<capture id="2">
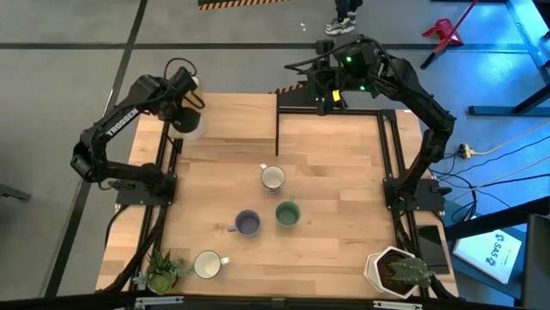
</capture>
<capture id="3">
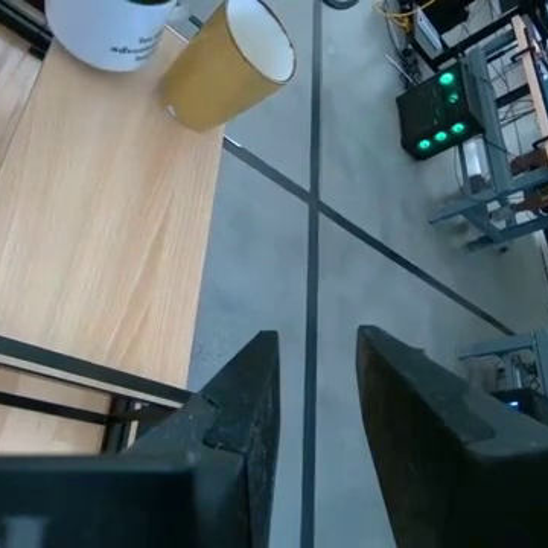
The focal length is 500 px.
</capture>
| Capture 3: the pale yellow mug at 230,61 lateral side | left |
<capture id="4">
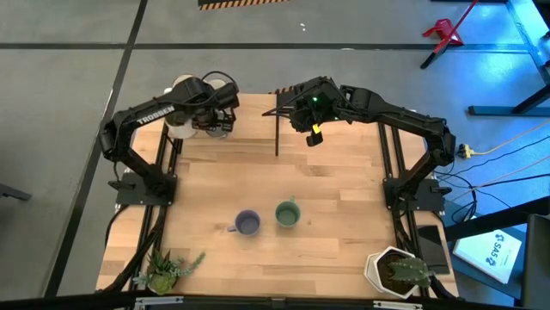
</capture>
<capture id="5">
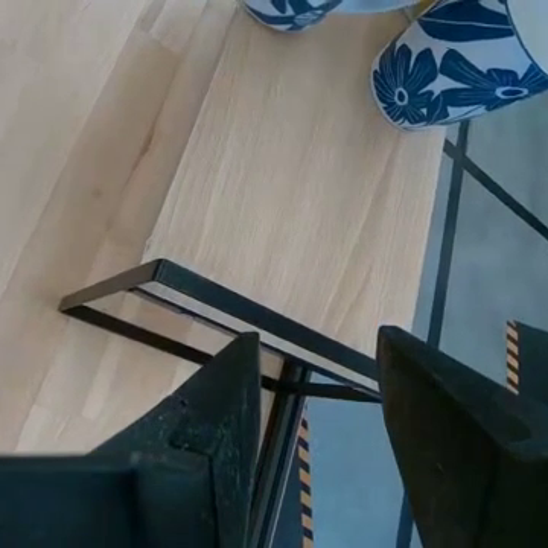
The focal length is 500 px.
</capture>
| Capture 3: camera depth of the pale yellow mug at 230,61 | 44.9 centimetres |
